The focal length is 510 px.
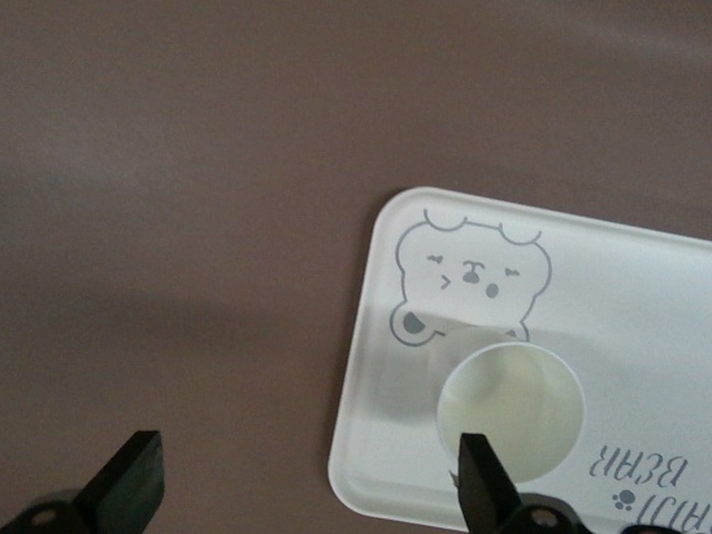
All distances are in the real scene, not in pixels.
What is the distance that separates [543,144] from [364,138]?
11.7 centimetres

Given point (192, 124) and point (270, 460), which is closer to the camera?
point (192, 124)

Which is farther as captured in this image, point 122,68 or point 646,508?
point 646,508

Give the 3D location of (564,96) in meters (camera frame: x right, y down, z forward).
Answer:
(0.135, -0.110, 0.328)

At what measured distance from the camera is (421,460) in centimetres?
34.3

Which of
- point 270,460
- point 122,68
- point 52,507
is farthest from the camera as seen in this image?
point 270,460

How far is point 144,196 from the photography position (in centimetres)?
32.4

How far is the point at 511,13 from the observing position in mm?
322

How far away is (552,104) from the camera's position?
328mm

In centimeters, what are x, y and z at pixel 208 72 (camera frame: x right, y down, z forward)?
(-9.4, -12.5, 31.9)

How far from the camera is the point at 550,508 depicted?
0.353 feet

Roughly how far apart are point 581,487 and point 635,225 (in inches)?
7.23

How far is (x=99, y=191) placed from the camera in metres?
0.323

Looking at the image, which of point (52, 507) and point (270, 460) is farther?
point (270, 460)

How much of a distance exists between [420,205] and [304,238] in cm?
7.8

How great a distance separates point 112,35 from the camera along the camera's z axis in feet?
1.032

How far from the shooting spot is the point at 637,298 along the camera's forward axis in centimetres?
33.9

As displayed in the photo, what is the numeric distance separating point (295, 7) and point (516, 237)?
204 mm

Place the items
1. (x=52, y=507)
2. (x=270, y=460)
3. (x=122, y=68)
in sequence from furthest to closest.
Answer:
(x=270, y=460), (x=122, y=68), (x=52, y=507)

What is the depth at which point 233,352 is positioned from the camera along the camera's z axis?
0.335 metres

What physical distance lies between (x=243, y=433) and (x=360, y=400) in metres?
0.083

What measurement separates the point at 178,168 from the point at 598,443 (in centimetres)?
33.8

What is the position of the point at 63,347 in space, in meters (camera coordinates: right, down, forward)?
(-0.197, 0.054, 0.331)
